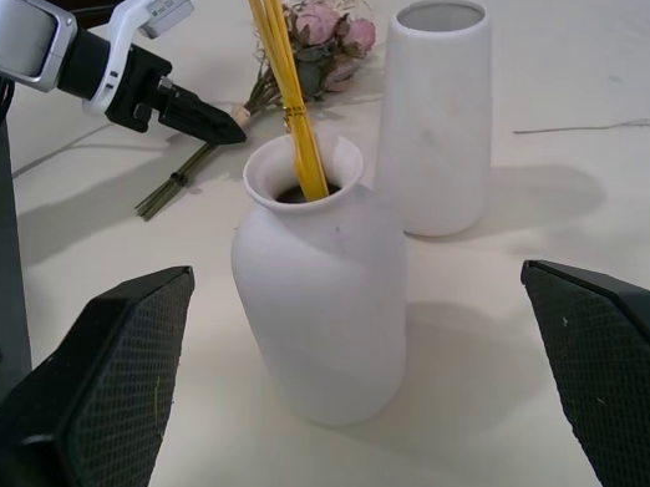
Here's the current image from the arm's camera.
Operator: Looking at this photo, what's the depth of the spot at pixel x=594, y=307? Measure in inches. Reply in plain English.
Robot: The spot at pixel x=594, y=307 has a depth from the camera of 3.0 in.
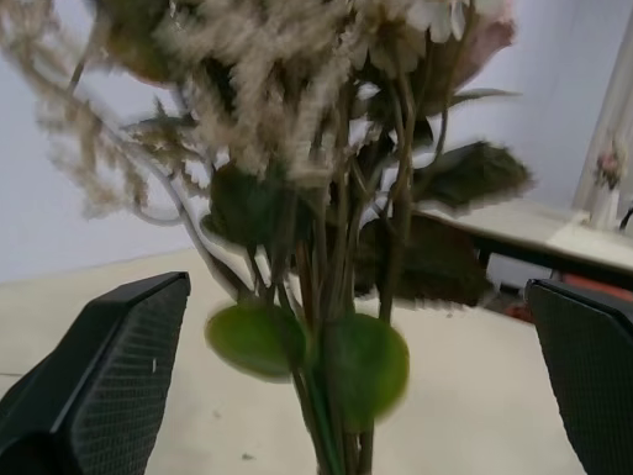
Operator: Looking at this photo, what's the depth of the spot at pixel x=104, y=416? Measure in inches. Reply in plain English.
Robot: The spot at pixel x=104, y=416 has a depth from the camera of 2.5 in.
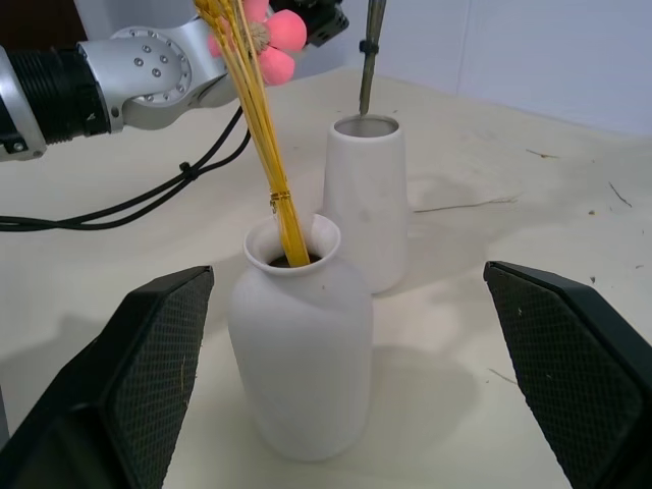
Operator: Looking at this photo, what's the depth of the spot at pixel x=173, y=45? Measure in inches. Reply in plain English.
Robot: The spot at pixel x=173, y=45 has a depth from the camera of 10.3 in.
